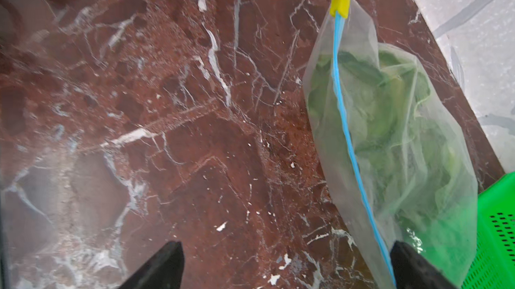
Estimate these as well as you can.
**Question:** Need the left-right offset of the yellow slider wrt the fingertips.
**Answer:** 3.1 cm right

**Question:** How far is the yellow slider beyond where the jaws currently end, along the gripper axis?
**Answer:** about 8.9 cm

